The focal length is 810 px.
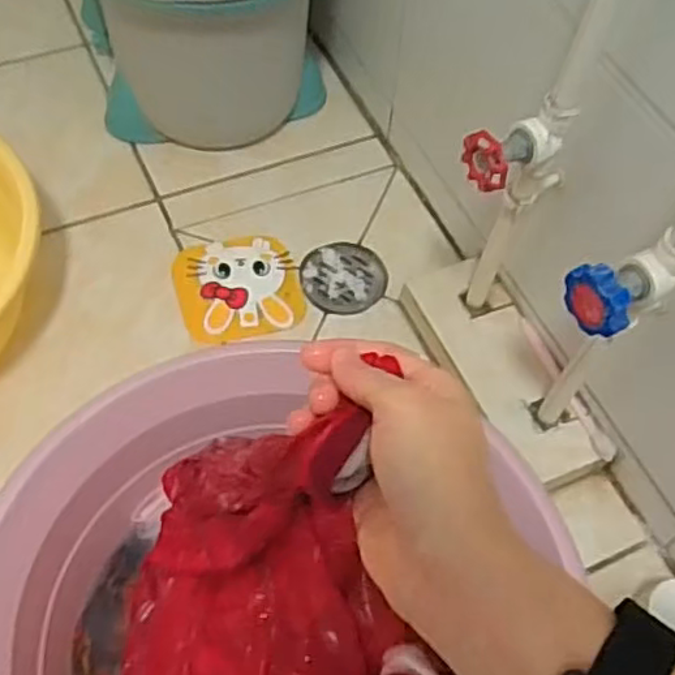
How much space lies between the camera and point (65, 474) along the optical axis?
62.9 cm

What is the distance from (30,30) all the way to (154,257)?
1.496 ft

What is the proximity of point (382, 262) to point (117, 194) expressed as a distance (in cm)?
34.7

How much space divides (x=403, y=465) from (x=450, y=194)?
0.74m

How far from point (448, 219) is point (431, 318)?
0.16 metres

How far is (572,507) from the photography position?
2.721 feet

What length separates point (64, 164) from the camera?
3.414 feet

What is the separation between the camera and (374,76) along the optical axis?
106.3 centimetres

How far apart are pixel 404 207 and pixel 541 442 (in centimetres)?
36.5

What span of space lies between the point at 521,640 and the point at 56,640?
515 millimetres

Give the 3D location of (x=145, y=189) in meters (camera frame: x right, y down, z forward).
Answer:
(-0.246, -0.189, 1.031)

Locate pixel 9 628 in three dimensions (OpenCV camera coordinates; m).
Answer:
(-0.242, 0.215, 0.590)

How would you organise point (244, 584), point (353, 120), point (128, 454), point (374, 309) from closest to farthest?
point (244, 584)
point (128, 454)
point (374, 309)
point (353, 120)

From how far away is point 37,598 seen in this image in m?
0.63

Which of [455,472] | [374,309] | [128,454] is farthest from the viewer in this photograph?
[374,309]

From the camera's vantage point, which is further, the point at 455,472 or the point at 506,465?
the point at 506,465

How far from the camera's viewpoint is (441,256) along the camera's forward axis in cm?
99.9

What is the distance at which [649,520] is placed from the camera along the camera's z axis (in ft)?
2.68

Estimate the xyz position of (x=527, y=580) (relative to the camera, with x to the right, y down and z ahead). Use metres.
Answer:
(0.063, 0.081, 0.267)

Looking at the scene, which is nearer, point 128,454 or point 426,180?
point 128,454

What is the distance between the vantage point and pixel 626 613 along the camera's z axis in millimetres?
262

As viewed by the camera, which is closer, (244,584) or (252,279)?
(244,584)

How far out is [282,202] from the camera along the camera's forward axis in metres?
1.03
